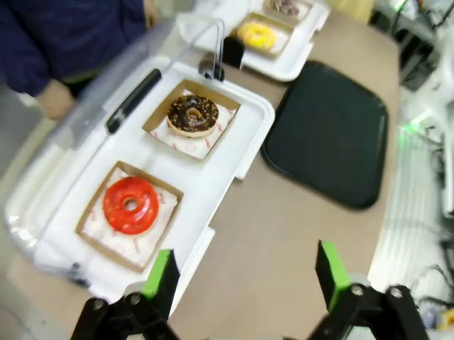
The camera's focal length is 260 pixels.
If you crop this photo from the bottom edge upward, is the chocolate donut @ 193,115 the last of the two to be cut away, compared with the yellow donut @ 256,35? no
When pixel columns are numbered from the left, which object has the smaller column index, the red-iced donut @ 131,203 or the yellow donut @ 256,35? the red-iced donut
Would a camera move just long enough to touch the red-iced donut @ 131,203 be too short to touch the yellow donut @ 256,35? yes
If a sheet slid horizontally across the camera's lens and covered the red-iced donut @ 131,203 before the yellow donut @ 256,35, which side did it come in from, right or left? left
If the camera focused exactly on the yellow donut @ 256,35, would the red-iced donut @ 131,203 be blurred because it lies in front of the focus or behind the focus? in front of the focus
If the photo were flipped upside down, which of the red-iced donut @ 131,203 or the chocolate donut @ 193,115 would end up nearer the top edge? the red-iced donut
